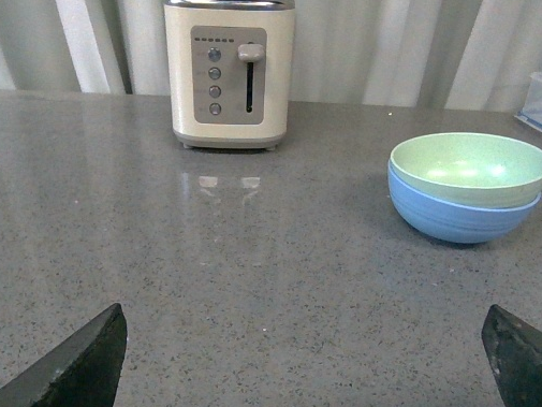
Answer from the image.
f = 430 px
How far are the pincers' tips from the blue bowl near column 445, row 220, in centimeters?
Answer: 31.8 cm
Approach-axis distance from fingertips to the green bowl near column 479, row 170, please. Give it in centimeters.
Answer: 34.8 cm
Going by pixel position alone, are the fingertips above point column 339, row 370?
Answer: yes
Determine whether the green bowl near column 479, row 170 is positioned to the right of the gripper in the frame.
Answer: yes
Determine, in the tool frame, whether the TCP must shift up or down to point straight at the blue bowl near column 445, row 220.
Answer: down
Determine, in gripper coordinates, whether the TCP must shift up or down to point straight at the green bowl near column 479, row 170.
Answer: down
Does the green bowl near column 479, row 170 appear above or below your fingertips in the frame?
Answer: above
